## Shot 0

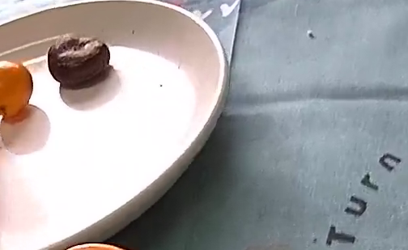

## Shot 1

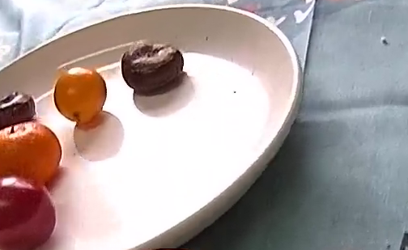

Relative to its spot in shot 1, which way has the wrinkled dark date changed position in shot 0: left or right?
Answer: left
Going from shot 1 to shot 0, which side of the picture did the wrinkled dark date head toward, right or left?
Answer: left
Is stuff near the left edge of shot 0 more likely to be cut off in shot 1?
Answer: no
